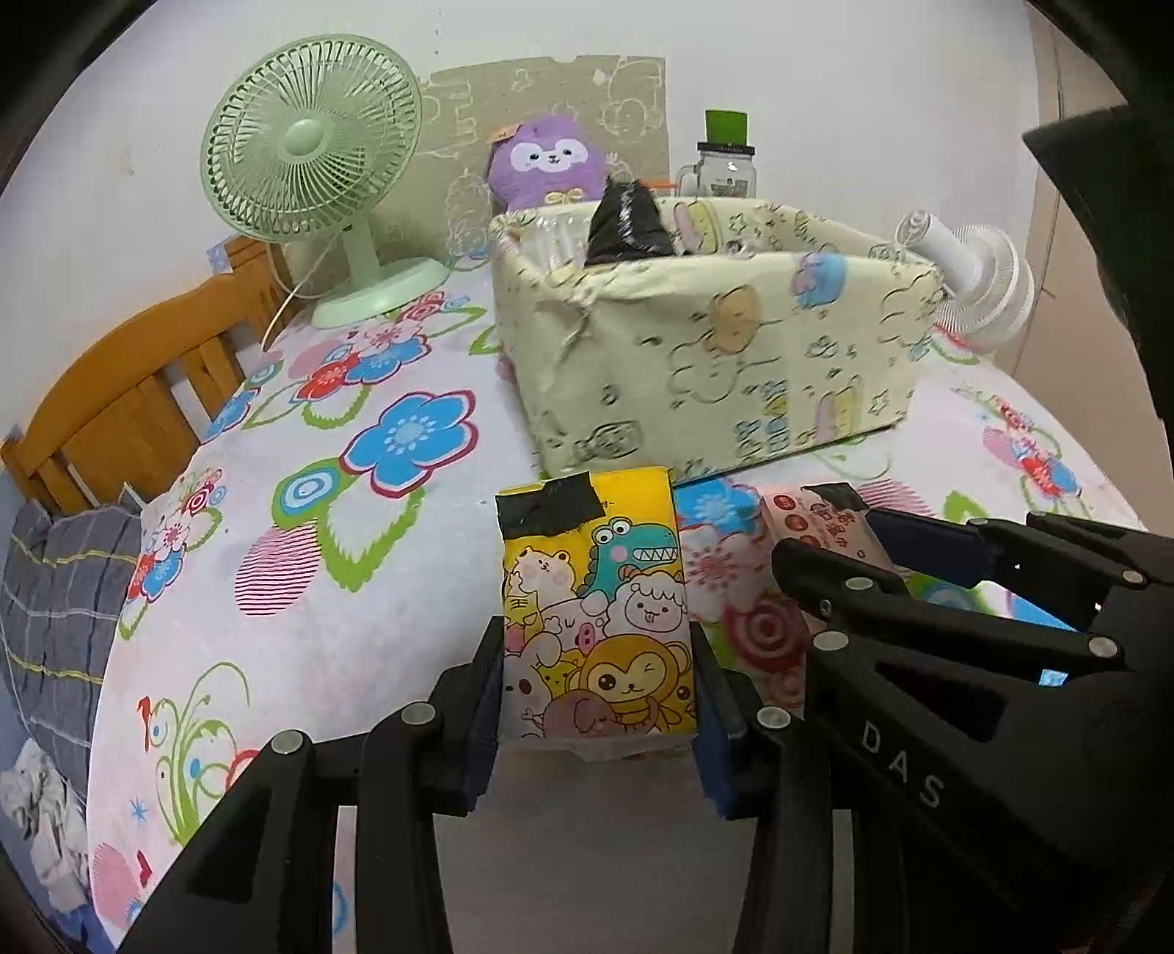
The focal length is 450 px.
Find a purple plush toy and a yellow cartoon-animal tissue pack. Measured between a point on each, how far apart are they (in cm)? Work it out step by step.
Purple plush toy: pixel (544, 164), depth ≈ 39.7 cm
Yellow cartoon-animal tissue pack: pixel (596, 671), depth ≈ 9.6 cm
Gap across the image ≈ 43.2 cm
Depth gap = 39.7 − 9.6 = 30.1 cm
Distance = √(gap across the image² + depth gap²) = √(43.2² + 30.1²) = 52.7 cm
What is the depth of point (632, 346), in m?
0.137
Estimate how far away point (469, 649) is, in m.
0.148
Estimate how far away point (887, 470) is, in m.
0.191
